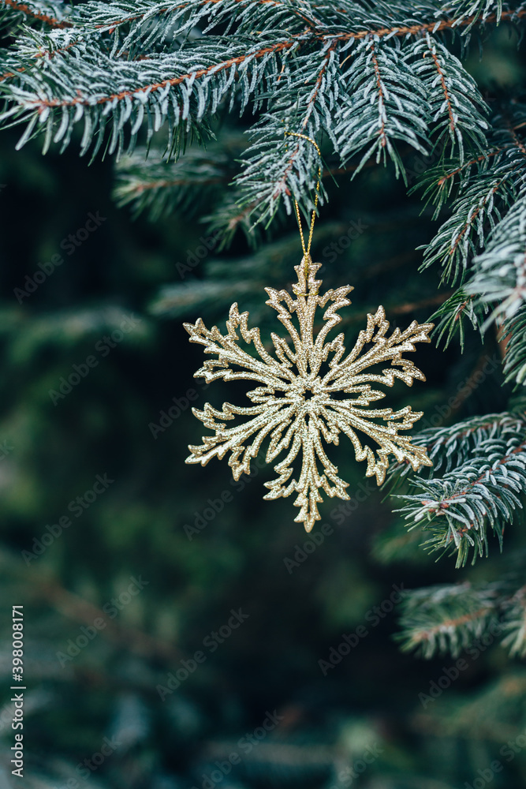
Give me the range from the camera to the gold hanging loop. roughly 30.2 cm
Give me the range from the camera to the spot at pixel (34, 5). roughly 29.3 cm
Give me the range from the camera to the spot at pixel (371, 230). roughly 39.2 cm
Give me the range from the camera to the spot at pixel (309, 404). roughly 28.9 cm
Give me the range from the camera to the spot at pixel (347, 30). roughly 27.8 cm
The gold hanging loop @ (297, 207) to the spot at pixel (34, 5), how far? roughly 12.8 cm
